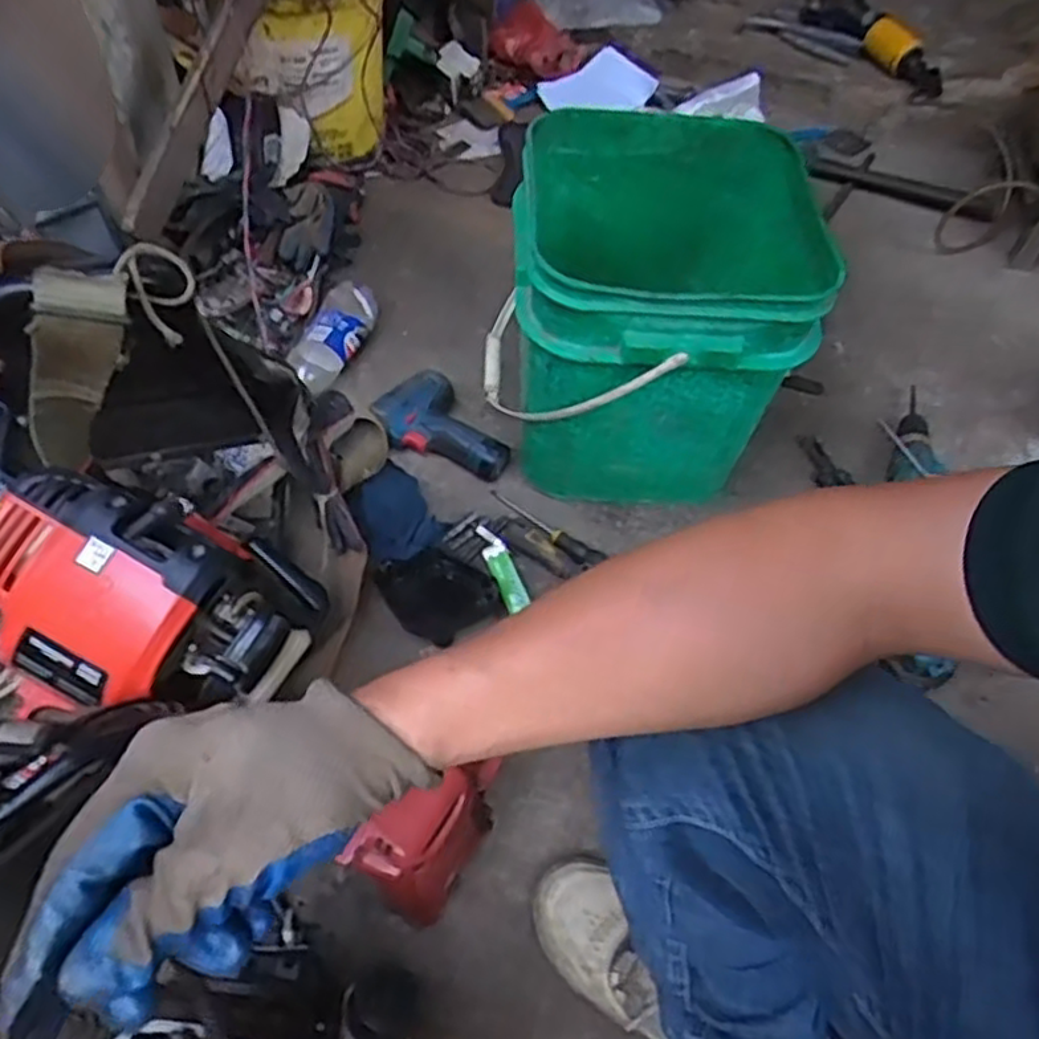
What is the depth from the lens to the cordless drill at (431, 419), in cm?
104.2
